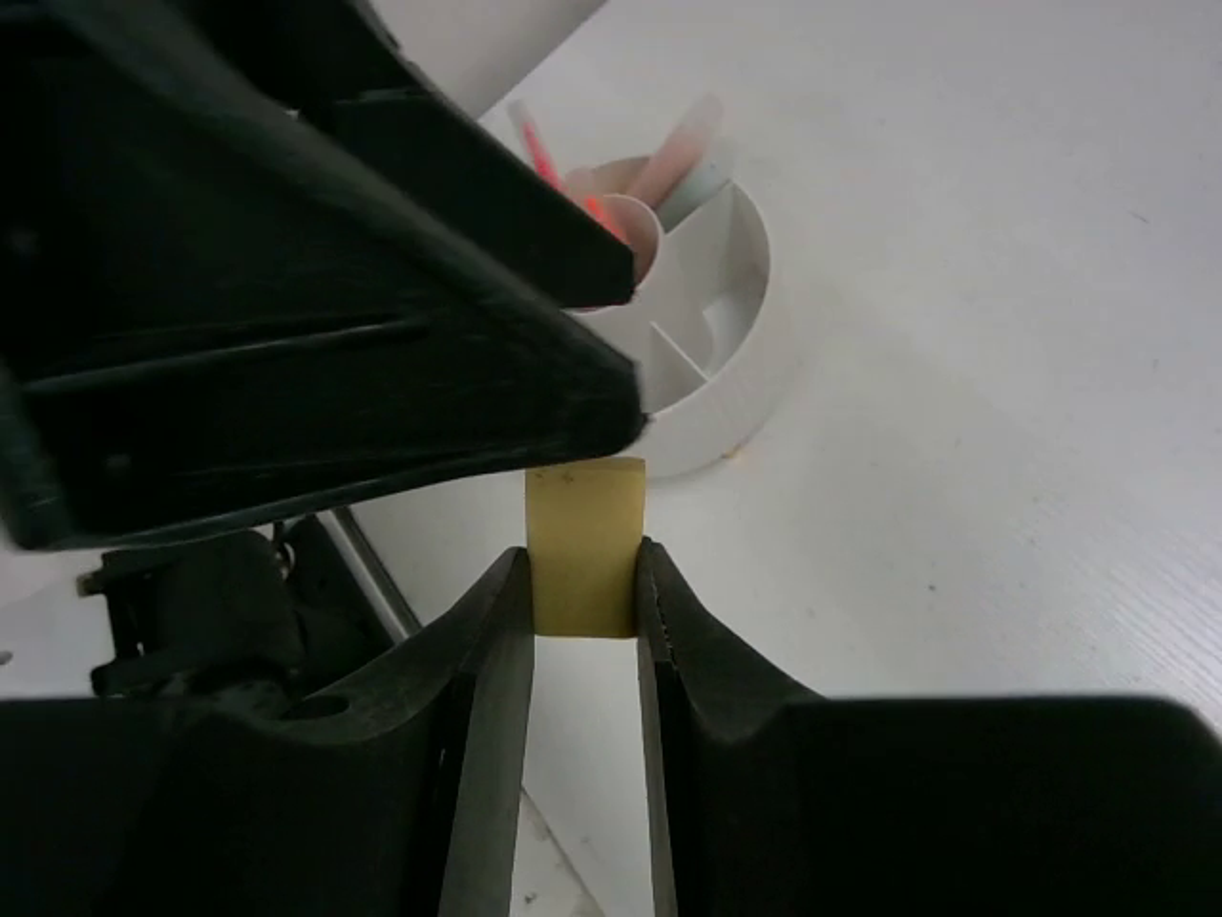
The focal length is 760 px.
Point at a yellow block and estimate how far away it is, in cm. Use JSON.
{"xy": [583, 505], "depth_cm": 13.8}
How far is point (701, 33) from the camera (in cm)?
51.3
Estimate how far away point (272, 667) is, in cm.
32.6
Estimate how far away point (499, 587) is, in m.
0.12
